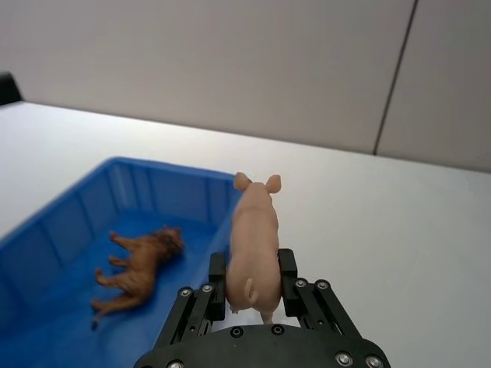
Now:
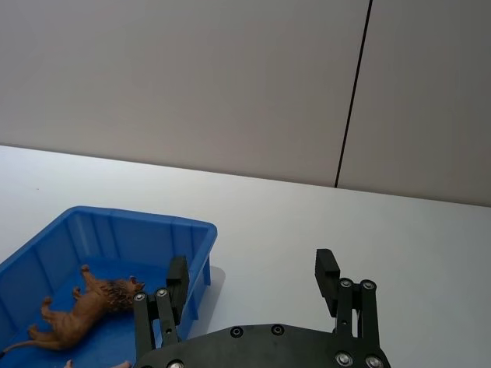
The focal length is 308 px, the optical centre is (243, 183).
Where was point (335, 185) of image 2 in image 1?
[374, 152]
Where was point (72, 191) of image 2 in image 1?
[110, 148]
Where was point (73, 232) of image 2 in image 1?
[112, 182]
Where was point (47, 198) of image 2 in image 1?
[86, 153]
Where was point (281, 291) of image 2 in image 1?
[314, 250]
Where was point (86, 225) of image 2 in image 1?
[125, 176]
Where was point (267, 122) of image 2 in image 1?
[305, 84]
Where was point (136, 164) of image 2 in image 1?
[170, 125]
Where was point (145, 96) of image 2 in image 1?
[181, 55]
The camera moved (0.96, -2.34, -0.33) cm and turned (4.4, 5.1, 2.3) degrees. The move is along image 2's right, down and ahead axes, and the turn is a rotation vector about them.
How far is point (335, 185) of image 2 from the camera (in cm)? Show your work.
In image 1: (374, 152)
Lens distortion: small
With the camera's turn undone = (374, 152) rotated by (-4.4, -5.1, -2.3) degrees = (341, 172)
Parallax in y = 172 - 185 = -13 px
Pixels from centre = 172 - 183 = -11 px
Depth = (focal length * move down - pixels from centre * move ahead) / parallax = (308 * (-2.34) - (-11) * (-0.33)) / (-13) = (-720.72 - 3.63) / (-13) = -724.35 / (-13) = 55.7 cm
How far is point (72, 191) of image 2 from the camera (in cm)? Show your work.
In image 1: (110, 148)
Lens distortion: small
With the camera's turn undone = (110, 148) rotated by (-4.4, -5.1, -2.3) degrees = (76, 177)
Parallax in y = 177 - 191 = -14 px
Pixels from centre = 177 - 183 = -6 px
Depth = (focal length * move down - pixels from centre * move ahead) / parallax = (308 * (-2.34) - (-6) * (-0.33)) / (-14) = (-720.72 - 1.98) / (-14) = -722.7 / (-14) = 51.6 cm
